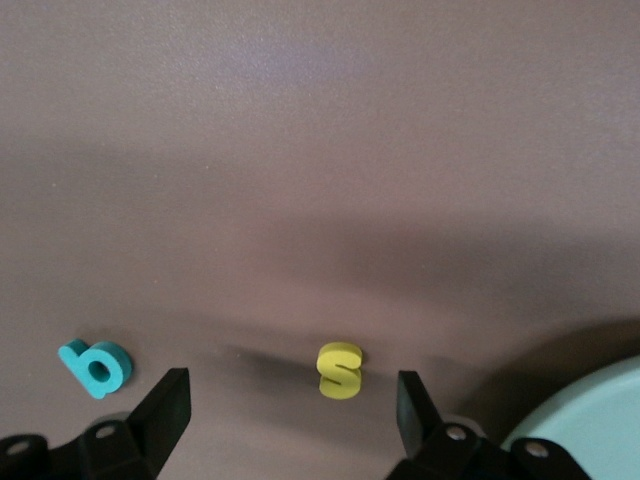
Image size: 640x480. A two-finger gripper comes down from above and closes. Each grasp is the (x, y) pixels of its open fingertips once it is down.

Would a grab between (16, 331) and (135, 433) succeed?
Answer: No

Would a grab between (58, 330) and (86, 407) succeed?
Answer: No

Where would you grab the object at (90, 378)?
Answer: [[69, 380], [134, 336]]

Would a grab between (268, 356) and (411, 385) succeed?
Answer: Yes

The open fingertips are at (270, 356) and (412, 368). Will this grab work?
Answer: Yes

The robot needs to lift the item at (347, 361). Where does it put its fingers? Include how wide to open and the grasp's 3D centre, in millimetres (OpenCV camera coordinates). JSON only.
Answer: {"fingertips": [[296, 364], [385, 370]], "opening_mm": 41, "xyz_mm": [8, 58, 178]}

